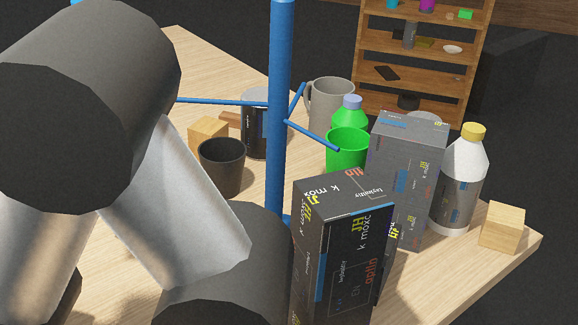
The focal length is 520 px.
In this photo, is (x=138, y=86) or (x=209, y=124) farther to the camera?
(x=209, y=124)

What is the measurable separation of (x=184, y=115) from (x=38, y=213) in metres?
0.667

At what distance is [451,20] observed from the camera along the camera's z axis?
7.333ft

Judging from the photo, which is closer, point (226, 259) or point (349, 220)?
point (226, 259)

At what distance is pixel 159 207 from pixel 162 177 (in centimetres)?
2.2

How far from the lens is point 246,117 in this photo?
2.820 feet

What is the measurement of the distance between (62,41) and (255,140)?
578 millimetres

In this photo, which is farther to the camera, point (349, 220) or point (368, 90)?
point (368, 90)

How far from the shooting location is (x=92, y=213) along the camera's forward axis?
0.392 metres

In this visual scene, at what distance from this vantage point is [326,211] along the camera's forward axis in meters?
0.468

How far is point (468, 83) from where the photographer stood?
92.76 inches

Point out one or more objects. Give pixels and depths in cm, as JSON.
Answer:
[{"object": "cup", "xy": [224, 171], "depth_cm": 76.4}, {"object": "bottle", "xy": [459, 182], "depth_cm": 71.0}, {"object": "box", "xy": [337, 247], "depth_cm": 48.2}, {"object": "cube", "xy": [502, 227], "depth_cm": 71.9}]

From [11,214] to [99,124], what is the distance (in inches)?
5.21

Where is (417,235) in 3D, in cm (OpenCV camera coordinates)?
(17.6, 9.9, 71.2)

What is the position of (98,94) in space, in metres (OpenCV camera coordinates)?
(-0.104, -0.037, 0.284)

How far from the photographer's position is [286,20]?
51.4 centimetres

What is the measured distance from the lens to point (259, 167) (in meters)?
0.884

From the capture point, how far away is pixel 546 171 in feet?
7.295
